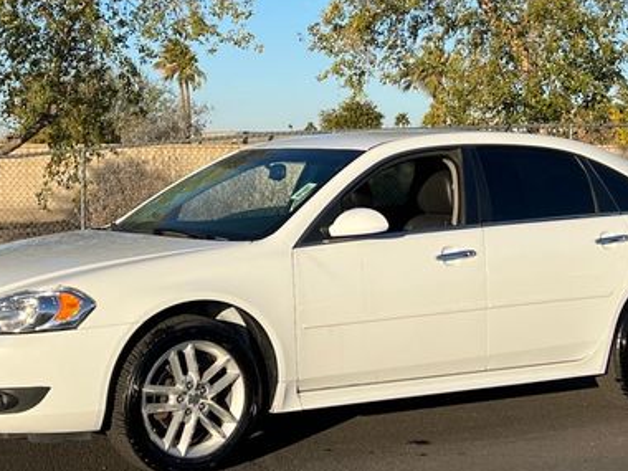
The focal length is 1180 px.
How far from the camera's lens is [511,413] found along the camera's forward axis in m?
6.98

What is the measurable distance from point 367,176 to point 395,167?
0.26 m

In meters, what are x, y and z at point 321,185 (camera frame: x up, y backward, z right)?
(0.26, -6.19, 0.04)

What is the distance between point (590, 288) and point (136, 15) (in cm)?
1085

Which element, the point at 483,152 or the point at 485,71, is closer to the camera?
the point at 483,152

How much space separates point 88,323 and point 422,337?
1771 mm

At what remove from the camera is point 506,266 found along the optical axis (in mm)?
6402

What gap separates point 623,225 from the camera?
688cm

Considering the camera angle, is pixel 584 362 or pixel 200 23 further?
pixel 200 23

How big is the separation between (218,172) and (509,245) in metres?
1.82

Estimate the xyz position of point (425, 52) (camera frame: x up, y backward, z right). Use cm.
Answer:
(267, -1710, 162)

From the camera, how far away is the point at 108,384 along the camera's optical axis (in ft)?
17.7

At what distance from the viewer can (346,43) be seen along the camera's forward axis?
17.2m

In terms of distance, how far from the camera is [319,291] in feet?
19.4

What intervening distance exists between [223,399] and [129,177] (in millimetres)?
12943

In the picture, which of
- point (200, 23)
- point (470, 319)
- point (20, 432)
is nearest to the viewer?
point (20, 432)

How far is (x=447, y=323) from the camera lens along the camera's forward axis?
6.21 m

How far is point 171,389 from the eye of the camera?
18.2 ft

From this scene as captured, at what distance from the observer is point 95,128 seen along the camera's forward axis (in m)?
16.6

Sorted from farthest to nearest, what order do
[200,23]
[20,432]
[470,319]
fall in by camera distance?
[200,23] → [470,319] → [20,432]

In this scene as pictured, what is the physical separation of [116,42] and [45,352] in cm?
1127

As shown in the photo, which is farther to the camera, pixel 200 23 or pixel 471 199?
pixel 200 23

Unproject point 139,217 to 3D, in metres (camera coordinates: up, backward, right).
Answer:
(0.11, -6.96, -1.03)
